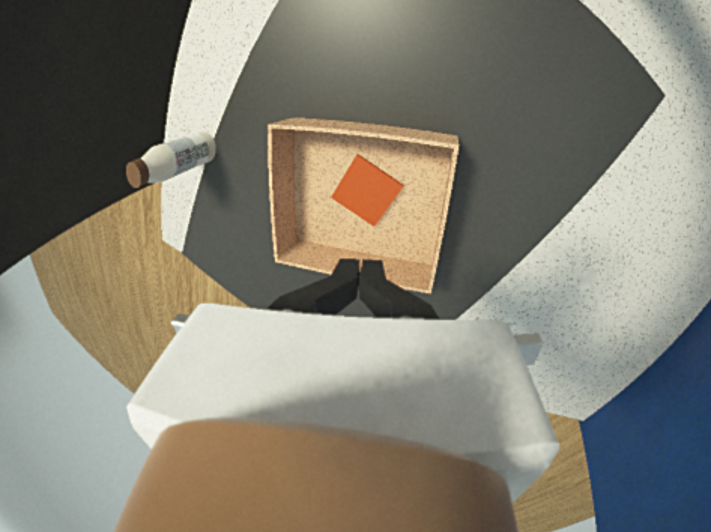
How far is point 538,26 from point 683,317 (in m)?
0.493

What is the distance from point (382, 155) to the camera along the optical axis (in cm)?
32.4

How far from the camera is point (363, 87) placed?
29.3cm

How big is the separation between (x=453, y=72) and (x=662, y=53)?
0.252 metres

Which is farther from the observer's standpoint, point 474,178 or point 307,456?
point 474,178

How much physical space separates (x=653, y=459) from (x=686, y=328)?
0.744 ft

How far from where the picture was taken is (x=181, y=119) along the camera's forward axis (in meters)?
0.375

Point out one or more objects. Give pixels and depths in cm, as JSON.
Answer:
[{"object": "tile", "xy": [366, 190], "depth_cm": 34.5}, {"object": "bin", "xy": [338, 229], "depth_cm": 38.8}, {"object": "bottle", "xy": [172, 160], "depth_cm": 31.1}]

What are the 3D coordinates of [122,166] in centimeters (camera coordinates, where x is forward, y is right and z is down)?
(51.8, -49.5, -19.0)

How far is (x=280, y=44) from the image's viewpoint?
0.287m

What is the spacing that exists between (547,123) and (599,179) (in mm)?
90

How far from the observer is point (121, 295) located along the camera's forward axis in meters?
2.099

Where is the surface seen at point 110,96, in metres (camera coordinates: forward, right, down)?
(0.396, -0.457, -0.283)

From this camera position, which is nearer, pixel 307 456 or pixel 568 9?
pixel 307 456

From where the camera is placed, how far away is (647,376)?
1.207 feet

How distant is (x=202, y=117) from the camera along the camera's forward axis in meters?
0.365

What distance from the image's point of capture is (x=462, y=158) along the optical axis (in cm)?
30.4

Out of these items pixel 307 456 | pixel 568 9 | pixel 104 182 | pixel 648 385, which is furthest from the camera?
pixel 104 182
